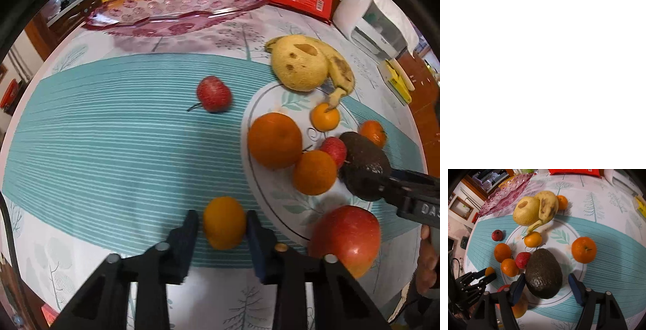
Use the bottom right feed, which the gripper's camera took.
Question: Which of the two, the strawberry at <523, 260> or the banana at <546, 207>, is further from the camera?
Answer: The strawberry

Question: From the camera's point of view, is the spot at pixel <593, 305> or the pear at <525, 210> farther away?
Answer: The pear at <525, 210>

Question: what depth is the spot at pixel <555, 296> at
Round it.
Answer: About 13 cm

